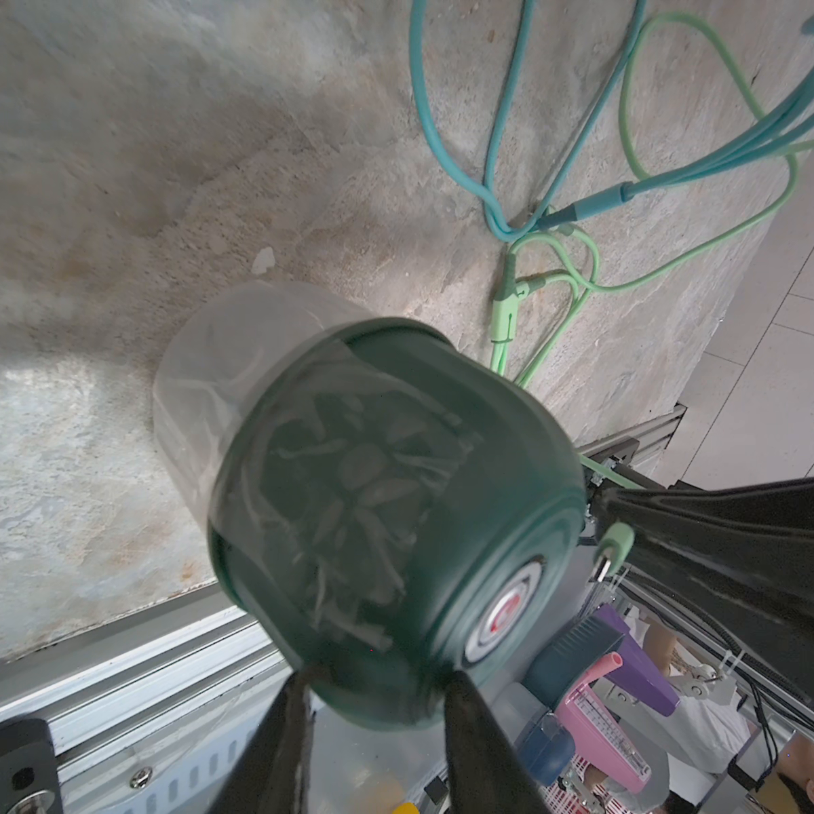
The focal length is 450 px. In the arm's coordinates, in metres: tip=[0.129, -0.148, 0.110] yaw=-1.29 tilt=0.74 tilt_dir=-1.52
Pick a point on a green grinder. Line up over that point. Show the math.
Green grinder: pixel (422, 510)
Going straight down, the gripper lands at: (378, 684)
Gap right in the image ~ 0.011 m
Gap up in the image ~ 0.039 m
Image right, in the arm's axes = (cos(yaw), sin(yaw)) = (cos(-1.29), sin(-1.29)) = (0.277, -0.961)
Image up, in the arm's axes = (-sin(yaw), cos(yaw)) = (0.961, 0.277)
Move = gap right * image right + gap up * image up = 0.011 * (0.277, -0.961) + 0.039 * (0.961, 0.277) = (0.041, 0.000) m
Goal = tip + move = (0.129, -0.148) + (0.041, 0.000) = (0.170, -0.148) m
Length of the move = sqrt(0.041**2 + 0.000**2) = 0.041 m
Lined up already (within 0.02 m)? 0.041 >= 0.02, so no
